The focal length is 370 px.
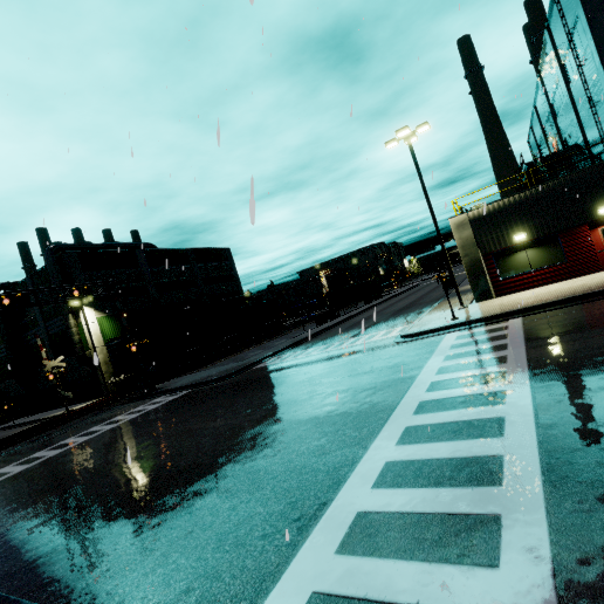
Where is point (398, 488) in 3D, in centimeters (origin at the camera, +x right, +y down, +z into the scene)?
(144, 280, 562)

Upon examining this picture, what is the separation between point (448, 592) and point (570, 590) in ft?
3.35

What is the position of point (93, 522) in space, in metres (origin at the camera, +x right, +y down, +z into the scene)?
(-4.42, 4.68, 7.94)

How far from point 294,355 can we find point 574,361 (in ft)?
59.8

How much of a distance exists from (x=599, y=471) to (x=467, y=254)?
17427mm

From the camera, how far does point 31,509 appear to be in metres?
10.1

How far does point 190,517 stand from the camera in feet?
22.2

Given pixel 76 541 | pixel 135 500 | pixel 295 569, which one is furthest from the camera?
pixel 135 500

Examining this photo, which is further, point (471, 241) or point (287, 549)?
point (471, 241)

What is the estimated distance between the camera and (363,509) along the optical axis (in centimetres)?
537

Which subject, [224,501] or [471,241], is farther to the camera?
[471,241]

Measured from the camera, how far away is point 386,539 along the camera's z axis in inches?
182

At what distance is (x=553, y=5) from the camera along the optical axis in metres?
21.5

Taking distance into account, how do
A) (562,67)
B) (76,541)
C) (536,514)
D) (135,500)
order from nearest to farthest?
(536,514) → (76,541) → (135,500) → (562,67)

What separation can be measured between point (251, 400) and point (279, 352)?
1389cm

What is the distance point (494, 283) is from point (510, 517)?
59.7 ft

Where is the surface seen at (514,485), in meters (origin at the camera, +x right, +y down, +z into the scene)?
(2.74, 2.38, 4.87)

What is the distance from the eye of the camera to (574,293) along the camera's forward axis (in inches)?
583

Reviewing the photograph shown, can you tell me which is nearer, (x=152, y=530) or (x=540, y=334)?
(x=152, y=530)

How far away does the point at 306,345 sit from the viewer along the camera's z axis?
28.7 meters

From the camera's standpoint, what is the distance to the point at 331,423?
9.43 meters

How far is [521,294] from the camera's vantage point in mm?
18737

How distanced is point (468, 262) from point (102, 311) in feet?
115
